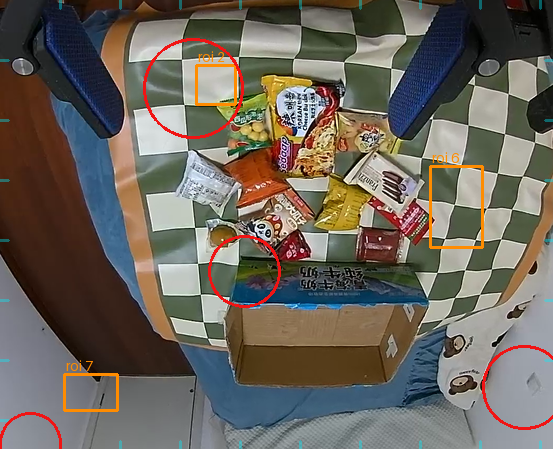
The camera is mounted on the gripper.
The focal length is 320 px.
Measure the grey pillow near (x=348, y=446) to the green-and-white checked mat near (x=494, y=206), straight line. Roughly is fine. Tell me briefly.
Roughly 56in in a straight line.
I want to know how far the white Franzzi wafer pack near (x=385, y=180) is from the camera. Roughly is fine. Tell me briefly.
Close to 21in.
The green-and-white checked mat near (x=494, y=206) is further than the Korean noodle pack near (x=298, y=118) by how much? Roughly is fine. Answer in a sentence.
It's 3in deeper.
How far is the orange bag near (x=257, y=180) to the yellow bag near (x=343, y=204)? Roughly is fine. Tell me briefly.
Best guess: 6in.
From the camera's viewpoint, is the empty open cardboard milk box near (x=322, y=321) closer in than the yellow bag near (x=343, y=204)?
no
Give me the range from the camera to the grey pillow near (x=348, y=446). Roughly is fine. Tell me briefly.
About 54in from the camera.
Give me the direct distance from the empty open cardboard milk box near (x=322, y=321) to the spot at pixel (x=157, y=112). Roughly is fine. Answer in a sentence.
They're about 21in apart.
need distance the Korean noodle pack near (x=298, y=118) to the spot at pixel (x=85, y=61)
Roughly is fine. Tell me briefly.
approx 16in
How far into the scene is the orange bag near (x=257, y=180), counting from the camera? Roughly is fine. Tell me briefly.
Close to 20in.
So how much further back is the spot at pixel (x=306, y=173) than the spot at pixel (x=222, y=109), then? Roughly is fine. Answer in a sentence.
Depth difference is 3in.
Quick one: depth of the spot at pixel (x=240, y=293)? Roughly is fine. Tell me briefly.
Roughly 21in from the viewpoint.
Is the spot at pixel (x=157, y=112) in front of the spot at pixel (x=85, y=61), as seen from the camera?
no
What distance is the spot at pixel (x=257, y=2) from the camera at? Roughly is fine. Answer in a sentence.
It's roughly 18in from the lens.
